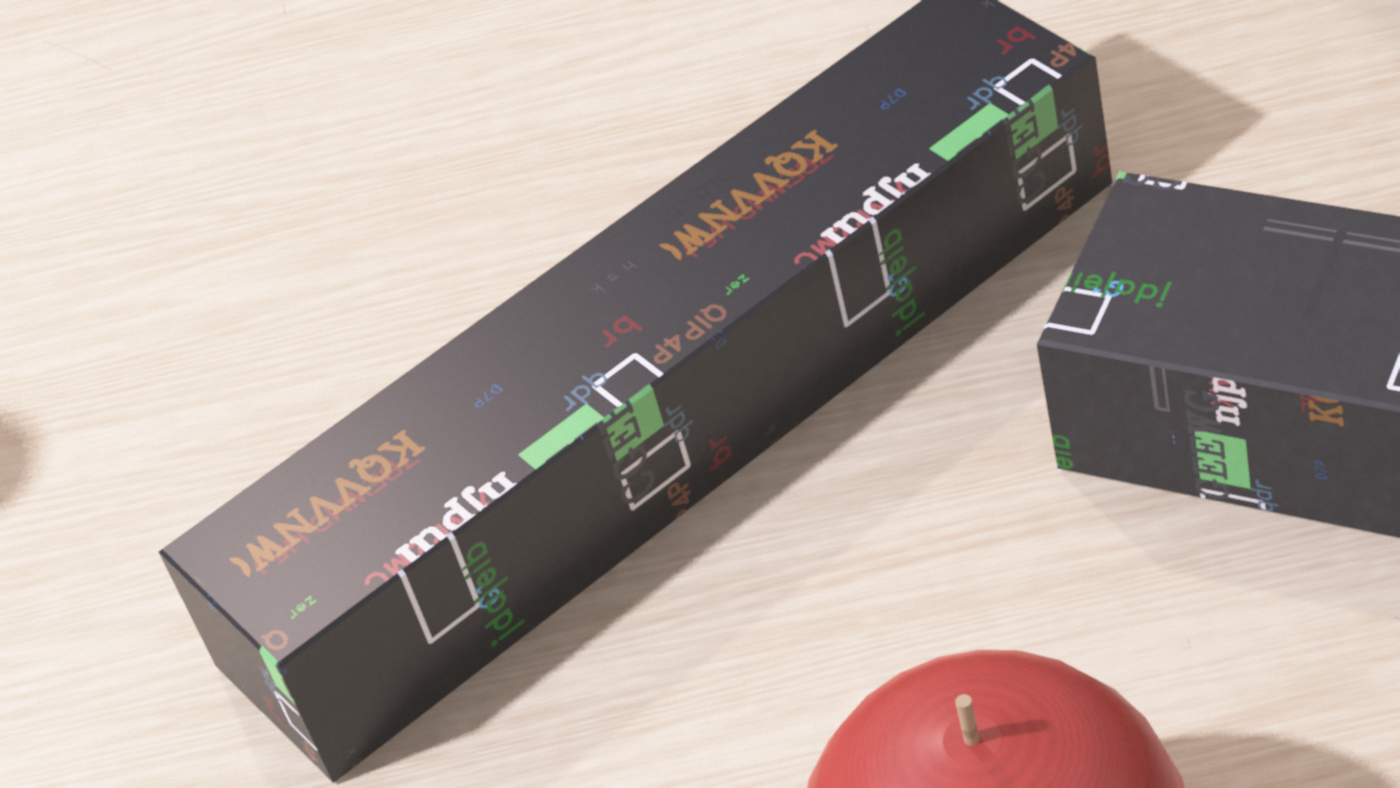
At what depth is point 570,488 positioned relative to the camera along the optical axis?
1.932 ft

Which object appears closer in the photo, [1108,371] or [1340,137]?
[1108,371]

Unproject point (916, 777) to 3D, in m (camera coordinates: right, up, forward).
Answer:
(0.034, -0.061, 0.490)

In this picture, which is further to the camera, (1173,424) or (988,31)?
(988,31)

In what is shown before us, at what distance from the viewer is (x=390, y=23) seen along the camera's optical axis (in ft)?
2.429

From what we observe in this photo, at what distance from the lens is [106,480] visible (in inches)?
25.77

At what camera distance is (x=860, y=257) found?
612 mm

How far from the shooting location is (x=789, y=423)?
62.3 cm

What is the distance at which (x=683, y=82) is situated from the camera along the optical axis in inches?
27.76

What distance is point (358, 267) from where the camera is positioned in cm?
68.4

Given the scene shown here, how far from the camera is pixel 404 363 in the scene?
661 millimetres

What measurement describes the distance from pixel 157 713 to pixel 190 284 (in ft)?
0.396

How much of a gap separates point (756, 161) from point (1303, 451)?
128mm

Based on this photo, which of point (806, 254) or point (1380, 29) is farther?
point (1380, 29)

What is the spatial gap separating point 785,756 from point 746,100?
183mm

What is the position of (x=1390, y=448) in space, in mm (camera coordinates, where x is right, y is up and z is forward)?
(125, -10, 559)

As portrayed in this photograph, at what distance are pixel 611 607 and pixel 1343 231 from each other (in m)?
0.157
